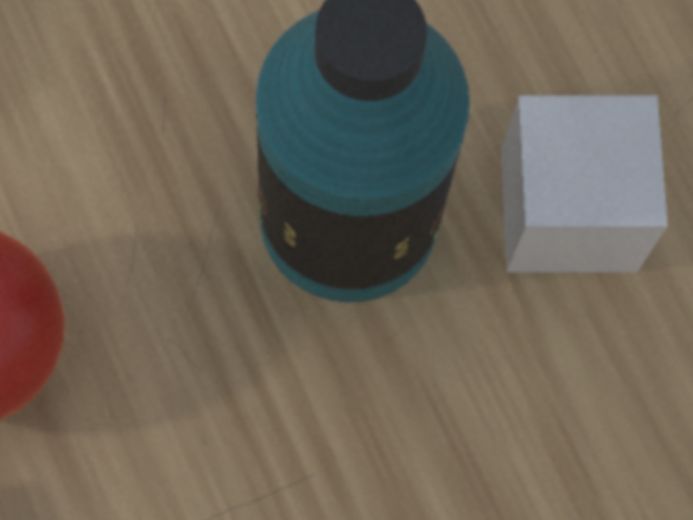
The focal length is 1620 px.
How far away does the cube located at (583,183) sit from the point where this was shot?
A) 53 cm B) 113 cm C) 25 cm D) 12 cm
A
Along the viewing direction, how far away is the bottle located at (358,142)?
A) 45 cm B) 27 cm C) 16 cm D) 76 cm
A
What is the true 3D distance from point (476,63) to the cube located at (583,183)?
A) 5 cm B) 14 cm C) 8 cm
C
Let me know the depth of point (374,239).
A) 50 cm B) 26 cm
A
